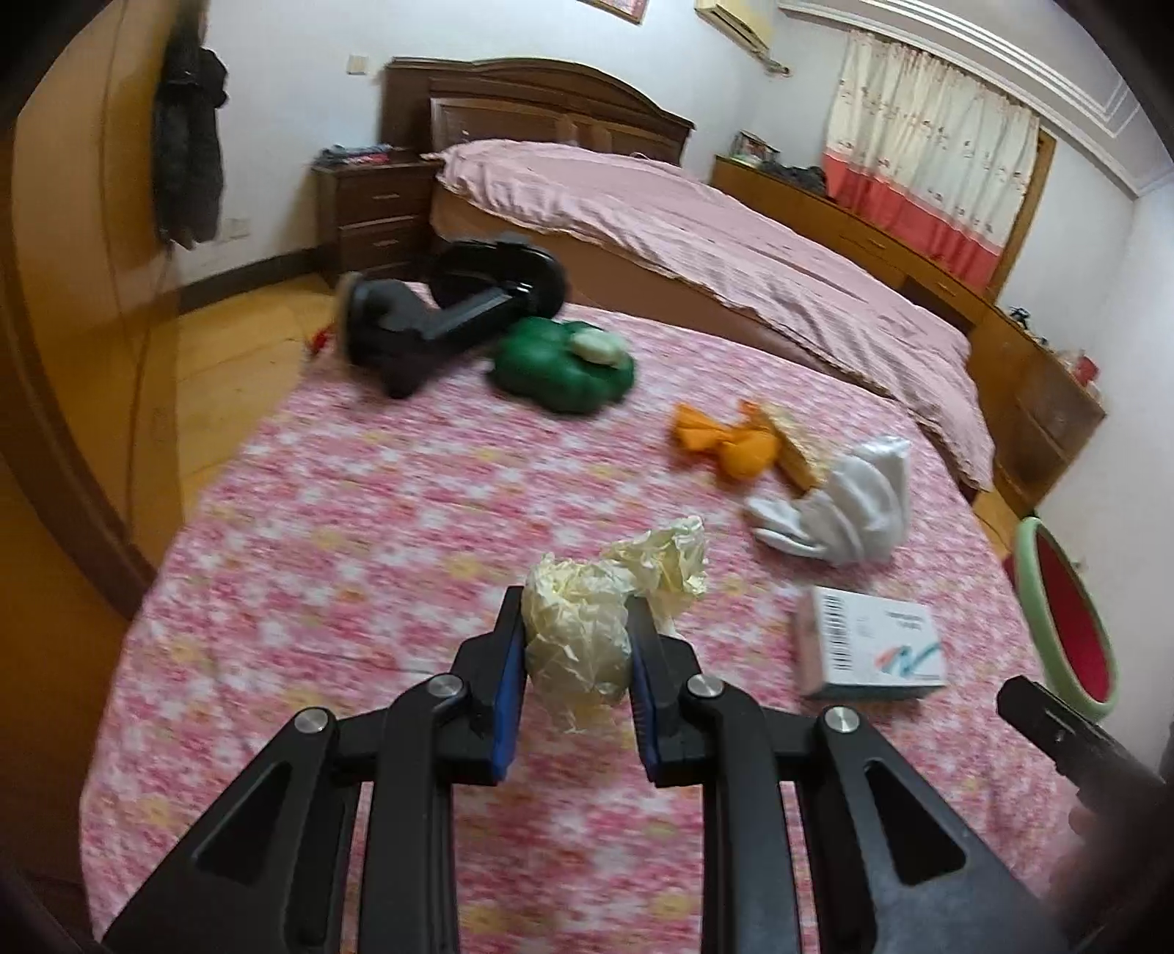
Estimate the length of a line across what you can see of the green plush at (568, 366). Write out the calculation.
Real span ≈ 8.6 cm
Edges: (500, 342), (629, 389)
Span in pixels = √((629 − 500)² + (389 − 342)²) = 137 px
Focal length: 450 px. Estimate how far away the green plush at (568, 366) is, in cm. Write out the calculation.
Depth = focal length × real span / span in pixels = 450 × 8.6 / 137 = 28.2 cm
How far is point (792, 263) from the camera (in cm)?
116.2
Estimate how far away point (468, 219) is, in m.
1.311
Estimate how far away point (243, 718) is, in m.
0.111
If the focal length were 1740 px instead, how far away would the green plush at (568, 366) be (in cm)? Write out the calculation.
Depth = focal length × real span / span in pixels = 1740 × 8.6 / 137 = 109.2 cm
